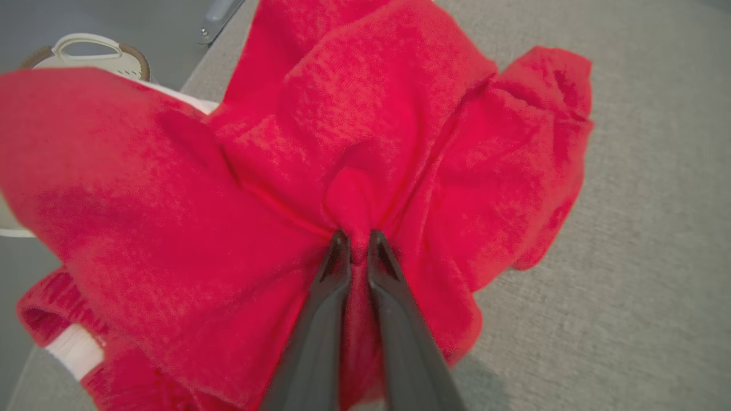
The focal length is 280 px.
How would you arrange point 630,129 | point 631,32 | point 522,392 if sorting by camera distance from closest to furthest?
point 522,392
point 630,129
point 631,32

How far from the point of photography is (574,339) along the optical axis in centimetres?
11.2

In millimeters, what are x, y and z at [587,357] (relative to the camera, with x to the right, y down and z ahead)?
(90, 56, 110)

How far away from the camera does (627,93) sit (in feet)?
0.485

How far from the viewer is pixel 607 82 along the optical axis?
150mm

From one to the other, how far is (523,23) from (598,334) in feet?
0.575

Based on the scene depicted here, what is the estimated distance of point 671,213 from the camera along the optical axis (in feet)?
0.412

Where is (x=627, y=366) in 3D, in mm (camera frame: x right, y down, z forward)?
(107, 60, 109)

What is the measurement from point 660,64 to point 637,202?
10.5cm

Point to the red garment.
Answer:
(365, 113)

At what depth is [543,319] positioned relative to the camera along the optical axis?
4.48 inches

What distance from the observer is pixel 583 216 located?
12.5 centimetres

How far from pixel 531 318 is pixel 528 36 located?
160 millimetres

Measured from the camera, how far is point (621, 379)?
107mm

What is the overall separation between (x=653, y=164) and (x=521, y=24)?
0.108 metres

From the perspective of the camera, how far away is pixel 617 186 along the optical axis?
129 mm

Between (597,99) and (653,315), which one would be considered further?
(597,99)

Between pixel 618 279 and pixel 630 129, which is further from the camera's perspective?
pixel 630 129
